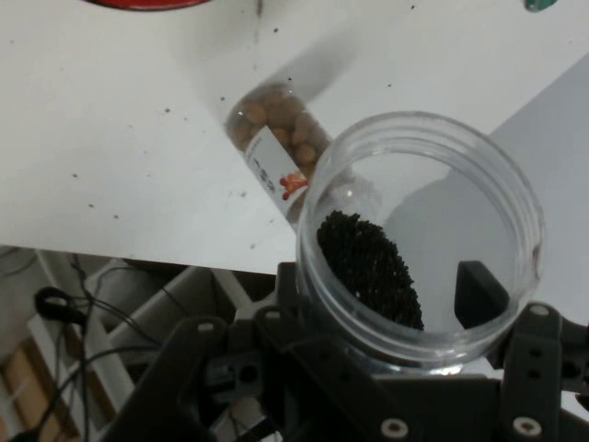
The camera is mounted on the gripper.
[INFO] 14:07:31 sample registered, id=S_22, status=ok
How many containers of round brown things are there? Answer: There is one container of round brown things.
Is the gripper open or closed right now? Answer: Partly open, around a jar
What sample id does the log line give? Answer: The log line gives the sample id S_22.
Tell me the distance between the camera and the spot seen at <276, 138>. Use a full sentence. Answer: From where the picture was taken, the spot seen at <276, 138> is about 39.9 centimetres away.
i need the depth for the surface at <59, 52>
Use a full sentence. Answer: The camera depth at the surface at <59, 52> is 29.3 centimetres.
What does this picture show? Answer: A black gripper is holding an open clear jar with some dark grains in it above a white surface, where a labelled container of round brown things also sits, with cables visible below the edge.
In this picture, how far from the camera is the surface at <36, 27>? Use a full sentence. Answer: Along the camera's viewing axis, the surface at <36, 27> is 27.3 centimetres out.
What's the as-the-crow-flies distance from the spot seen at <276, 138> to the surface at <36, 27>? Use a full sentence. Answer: The 3D distance between the spot seen at <276, 138> and the surface at <36, 27> comes to 17.2 centimetres.
